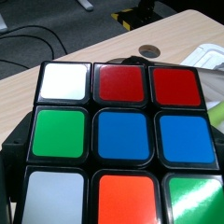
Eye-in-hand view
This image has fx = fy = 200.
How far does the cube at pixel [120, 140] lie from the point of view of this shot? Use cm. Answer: 7.2 centimeters
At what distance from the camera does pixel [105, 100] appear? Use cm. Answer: 7.9 centimeters
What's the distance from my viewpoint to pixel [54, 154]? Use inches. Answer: 2.7 inches
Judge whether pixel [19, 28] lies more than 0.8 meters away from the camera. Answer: yes
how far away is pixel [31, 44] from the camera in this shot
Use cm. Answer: 142.1 centimeters
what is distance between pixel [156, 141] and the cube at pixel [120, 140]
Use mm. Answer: 13 millimeters
